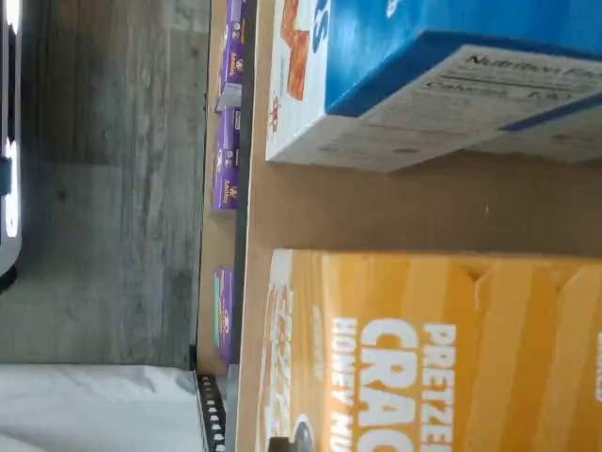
Query: What distance is point column 7, row 213 from the camera at? Give it in centimeters.
Result: 66.7
Query: What distance is point column 37, row 31 from the camera at? Give it in centimeters.
Result: 96.8
Query: What distance is point column 363, row 215 from the camera at? Give it in centimeters.
Result: 33.0
Query: What distance is point column 184, row 339 from the camera at? Give it in centimeters.
Result: 101.8
Query: What distance is point column 481, row 24 from the camera at? Give it in centimeters.
Result: 11.2
Query: What distance is point column 504, row 231 from the camera at? Give it in centimeters.
Result: 35.0
Query: Can you tell how far point column 497, row 215 is from the camera? Give it in centimeters.
Result: 34.9
Query: What is the true 3D distance from point column 481, row 24 to point column 497, row 215? Give it in centimeters.
Result: 25.2
